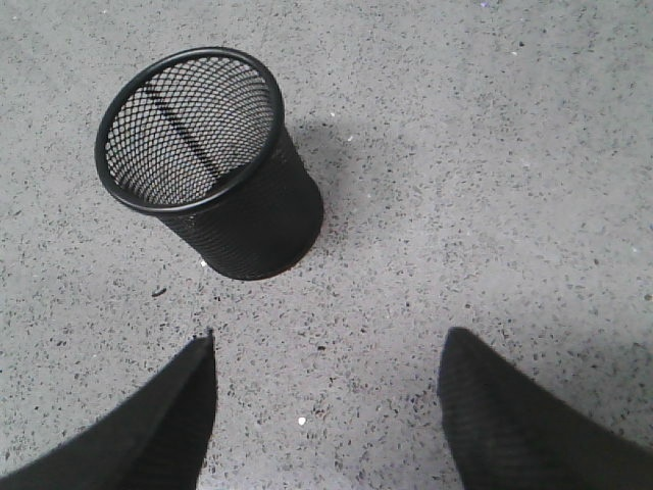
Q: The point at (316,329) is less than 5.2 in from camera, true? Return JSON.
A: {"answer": false}
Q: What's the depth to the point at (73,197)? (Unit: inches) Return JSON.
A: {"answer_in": 13.7}
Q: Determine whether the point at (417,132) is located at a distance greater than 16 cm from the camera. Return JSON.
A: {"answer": true}
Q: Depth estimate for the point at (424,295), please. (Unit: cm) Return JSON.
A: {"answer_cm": 26.5}
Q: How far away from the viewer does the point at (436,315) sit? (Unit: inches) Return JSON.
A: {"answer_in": 10.2}
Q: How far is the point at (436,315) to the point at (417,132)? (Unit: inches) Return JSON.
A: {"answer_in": 4.6}
